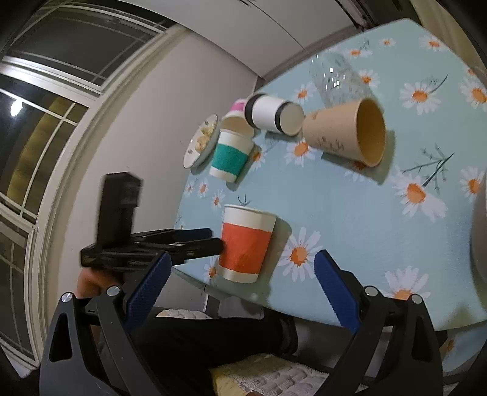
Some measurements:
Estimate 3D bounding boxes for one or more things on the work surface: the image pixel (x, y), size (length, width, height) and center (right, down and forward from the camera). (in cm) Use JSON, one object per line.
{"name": "brown paper cup", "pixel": [355, 130], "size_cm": [9.5, 6.6, 6.7], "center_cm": [11.0, -6.3, 17.1]}

